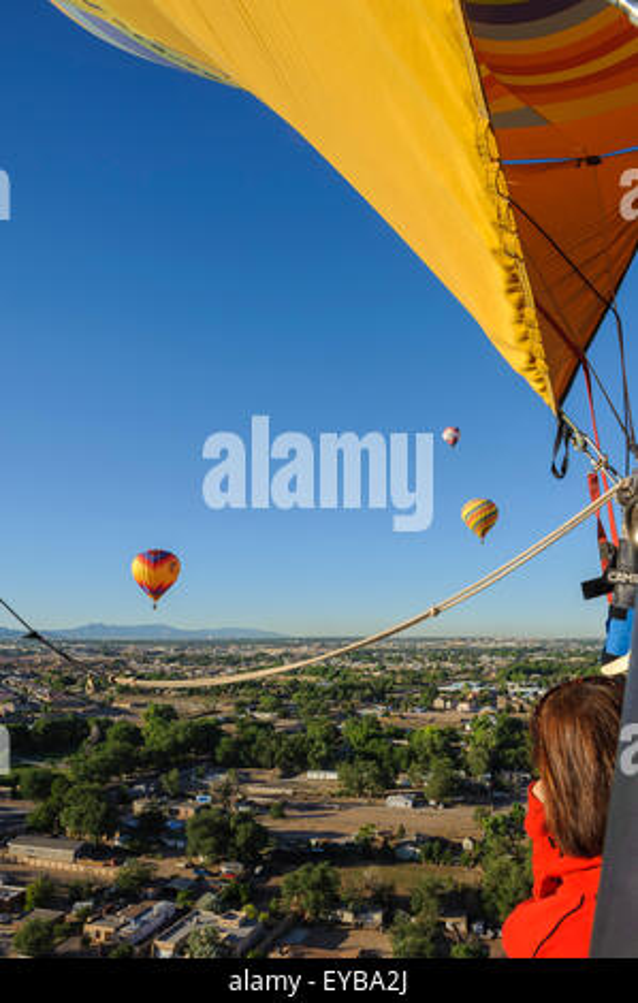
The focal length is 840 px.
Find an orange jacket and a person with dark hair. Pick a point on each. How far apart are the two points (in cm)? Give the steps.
Orange jacket: at (553, 899), depth ≈ 153.0 cm
Person with dark hair: at (566, 816), depth ≈ 153.4 cm
Difference in the image plane ≈ 15.2 cm
Depth difference = 153.4 − 153.0 = 0.4 cm
Straight-line distance = √(difference in the image plane² + depth difference²) = √(15.2² + 0.4²) = 15.2 cm
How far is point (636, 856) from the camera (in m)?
1.261
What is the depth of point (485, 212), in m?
2.217
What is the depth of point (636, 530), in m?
2.118
